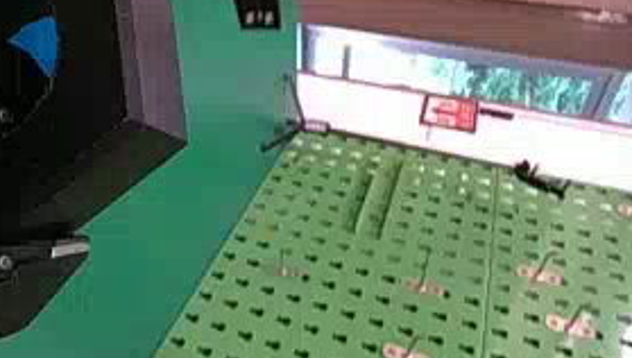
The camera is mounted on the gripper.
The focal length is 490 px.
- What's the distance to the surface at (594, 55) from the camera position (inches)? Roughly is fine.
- About 89 inches.
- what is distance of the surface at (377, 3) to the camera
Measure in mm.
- Maybe 2493 millimeters.
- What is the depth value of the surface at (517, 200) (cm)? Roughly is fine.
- Roughly 108 centimeters.
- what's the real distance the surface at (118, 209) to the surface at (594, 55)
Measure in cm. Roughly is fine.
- The distance is about 230 centimeters.
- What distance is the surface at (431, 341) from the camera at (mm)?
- It's 812 millimeters away.
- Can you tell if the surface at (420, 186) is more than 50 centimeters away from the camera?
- yes
